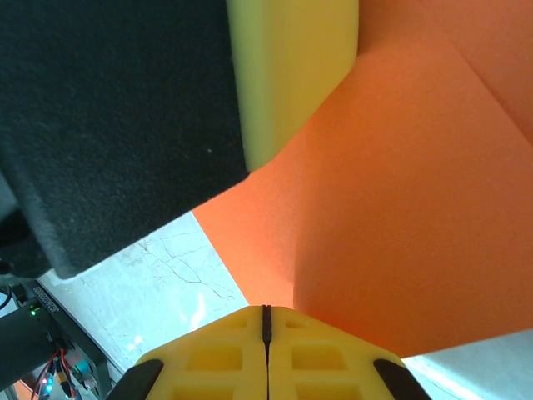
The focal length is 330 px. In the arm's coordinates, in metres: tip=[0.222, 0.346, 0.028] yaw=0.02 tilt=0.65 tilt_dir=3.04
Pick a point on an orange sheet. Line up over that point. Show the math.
Orange sheet: pixel (386, 225)
Where the gripper would land: (302, 289)
Offset right in the image ≈ 0.024 m
Offset up in the image ≈ 0.031 m
Image right, in the arm's axes = (cos(yaw), sin(yaw)) = (cos(0.02), sin(0.02)) = (1.000, 0.020)
Image up, in the arm's axes = (-sin(yaw), cos(yaw)) = (-0.020, 1.000)
Move = offset right · image right + offset up · image up = 0.024 · (1.000, 0.020) + 0.031 · (-0.020, 1.000) = (0.023, 0.031) m
Goal = tip + move = (0.222, 0.346) + (0.023, 0.031) = (0.245, 0.377) m
Distance to move = √(0.023² + 0.031²) = 0.039 m
Lined up before moving (within 0.02 m)? 0.039 ≥ 0.02, so no
